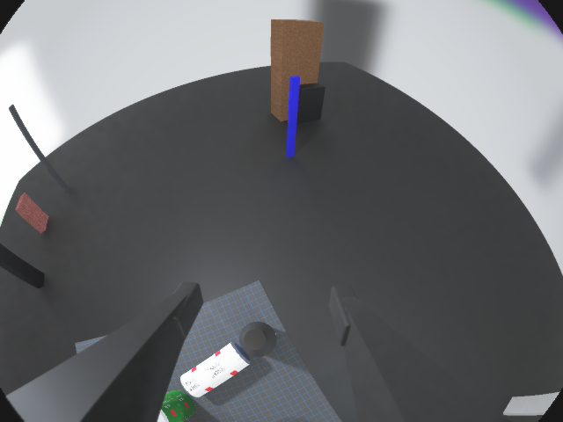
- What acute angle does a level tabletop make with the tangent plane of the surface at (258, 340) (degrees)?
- 0 degrees
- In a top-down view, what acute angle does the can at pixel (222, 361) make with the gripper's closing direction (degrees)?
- 42 degrees
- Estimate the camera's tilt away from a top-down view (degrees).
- 35 degrees
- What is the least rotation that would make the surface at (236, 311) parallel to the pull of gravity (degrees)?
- 90 degrees
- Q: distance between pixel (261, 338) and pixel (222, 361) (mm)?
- 117 mm
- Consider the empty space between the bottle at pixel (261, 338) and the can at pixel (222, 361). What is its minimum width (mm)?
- 14 mm
